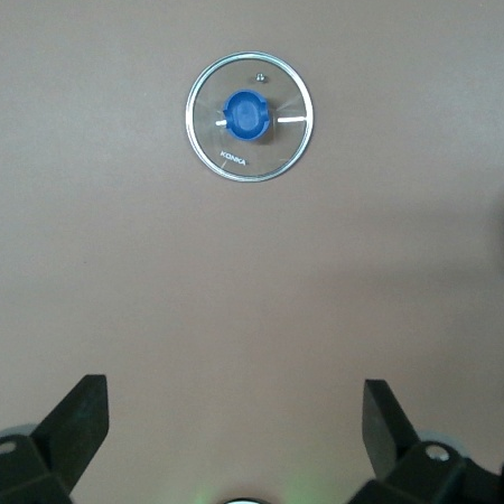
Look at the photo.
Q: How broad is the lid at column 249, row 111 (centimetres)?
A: 17.3 centimetres
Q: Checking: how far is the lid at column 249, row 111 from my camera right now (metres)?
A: 0.541 metres
